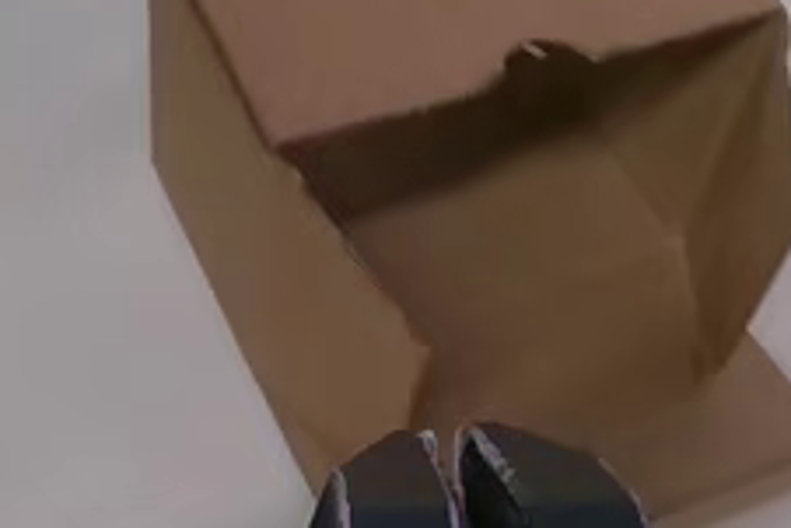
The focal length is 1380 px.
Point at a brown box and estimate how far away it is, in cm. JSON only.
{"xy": [442, 1], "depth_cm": 24.7}
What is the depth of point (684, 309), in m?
0.298
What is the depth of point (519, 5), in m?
0.247
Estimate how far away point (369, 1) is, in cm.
24.7
